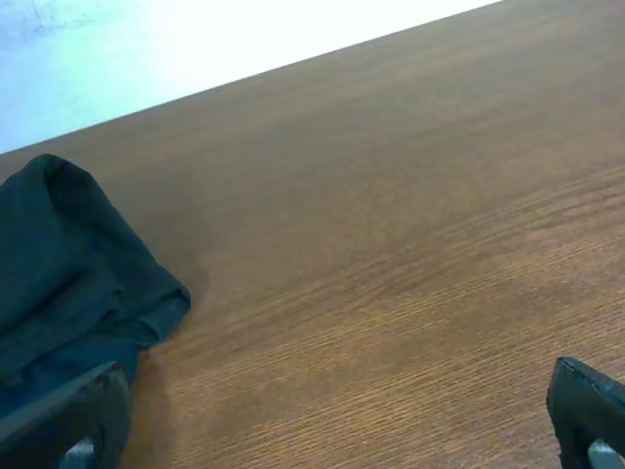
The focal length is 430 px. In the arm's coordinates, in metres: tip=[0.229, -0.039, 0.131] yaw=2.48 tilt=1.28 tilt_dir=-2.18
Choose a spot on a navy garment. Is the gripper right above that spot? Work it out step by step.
Navy garment: at (49, 296)
Where the gripper would land: below the image
Gap right in the image ≈ -0.198 m
Gap up in the image ≈ 0.116 m
Image right, in the arm's axes = (cos(yaw), sin(yaw)) = (cos(2.48), sin(2.48)) = (-0.789, 0.614)
Image up, in the arm's axes = (-sin(yaw), cos(yaw)) = (-0.614, -0.789)
Move = gap right × image right + gap up × image up = -0.198 × (-0.789, 0.614) + 0.116 × (-0.614, -0.789) = (0.085, -0.213) m
New position = tip + move = (0.229, -0.039) + (0.085, -0.213) = (0.314, -0.252) m
Length of the move = √(0.085² + (-0.213)²) = 0.229 m
Lined up (within 0.02 m)? 0.229 ≥ 0.02, so no
